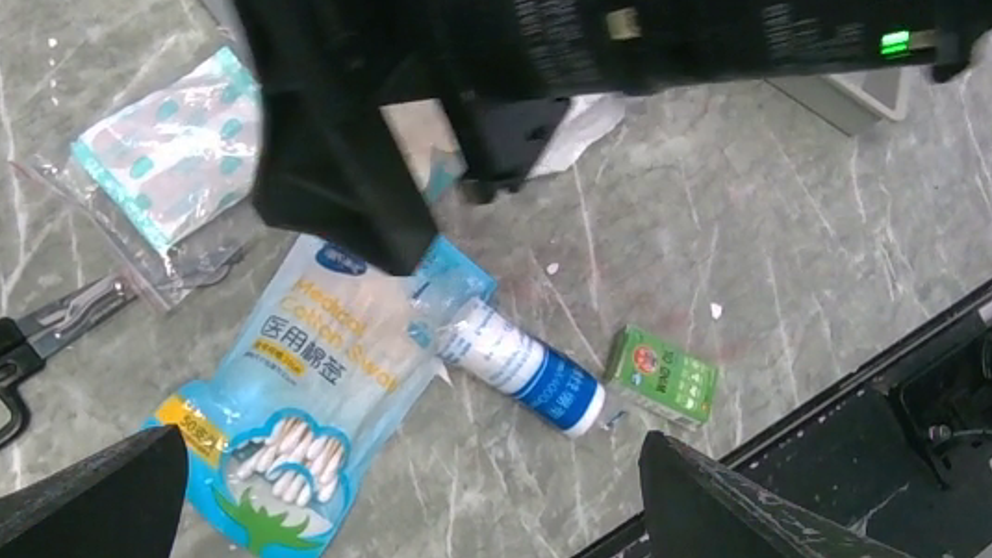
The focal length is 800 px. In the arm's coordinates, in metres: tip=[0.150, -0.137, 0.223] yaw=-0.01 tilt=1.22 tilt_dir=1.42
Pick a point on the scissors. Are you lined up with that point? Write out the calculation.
Scissors: at (4, 351)
Going straight down, the gripper lands at: (245, 531)
Offset right in the image: about -0.101 m
Offset up in the image: about 0.067 m
Image right, in the arm's axes = (cos(yaw), sin(yaw)) = (cos(-0.01), sin(-0.01)) = (1.000, -0.010)
Image up, in the arm's axes = (-sin(yaw), cos(yaw)) = (0.010, 1.000)
Move = offset right * image right + offset up * image up = -0.101 * (1.000, -0.010) + 0.067 * (0.010, 1.000) = (-0.100, 0.068) m
Target = tip + move = (0.150, -0.137) + (-0.100, 0.068) = (0.050, -0.069) m
Distance to move = sqrt((-0.100)^2 + 0.068^2) = 0.121 m
Lined up (within 0.02 m)? 0.121 >= 0.02, so no
